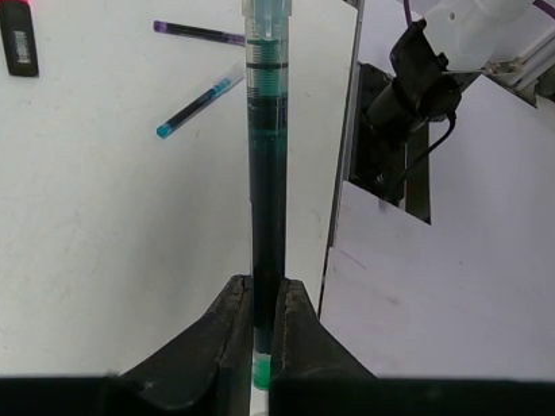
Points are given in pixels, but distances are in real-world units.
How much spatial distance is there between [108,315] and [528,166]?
0.656 metres

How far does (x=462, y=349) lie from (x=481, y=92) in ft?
1.476

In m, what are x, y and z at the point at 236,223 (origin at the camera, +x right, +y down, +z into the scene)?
(-0.037, 0.015, 0.492)

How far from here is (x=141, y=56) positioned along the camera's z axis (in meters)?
0.538

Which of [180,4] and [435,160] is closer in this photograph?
[180,4]

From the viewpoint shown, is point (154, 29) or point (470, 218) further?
point (470, 218)

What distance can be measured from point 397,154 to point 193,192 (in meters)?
0.275

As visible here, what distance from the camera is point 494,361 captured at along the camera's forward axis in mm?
560

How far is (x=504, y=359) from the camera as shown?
568mm

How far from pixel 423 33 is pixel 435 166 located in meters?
0.201

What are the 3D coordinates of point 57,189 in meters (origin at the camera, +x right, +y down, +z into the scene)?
(-0.176, -0.014, 0.427)

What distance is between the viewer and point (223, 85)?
564 mm

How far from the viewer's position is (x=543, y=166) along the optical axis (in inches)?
31.93

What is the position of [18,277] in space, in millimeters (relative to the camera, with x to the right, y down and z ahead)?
(-186, 50, 381)

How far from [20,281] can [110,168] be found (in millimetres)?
124

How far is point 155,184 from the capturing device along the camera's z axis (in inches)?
18.59

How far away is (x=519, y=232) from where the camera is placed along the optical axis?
0.697 m

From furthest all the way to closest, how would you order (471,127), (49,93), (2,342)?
(471,127), (49,93), (2,342)

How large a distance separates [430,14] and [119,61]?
303 millimetres

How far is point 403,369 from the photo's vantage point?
1.632 ft

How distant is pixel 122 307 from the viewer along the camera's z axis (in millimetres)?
405

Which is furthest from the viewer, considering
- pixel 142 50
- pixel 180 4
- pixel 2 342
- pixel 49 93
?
pixel 180 4

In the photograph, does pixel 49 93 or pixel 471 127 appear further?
pixel 471 127
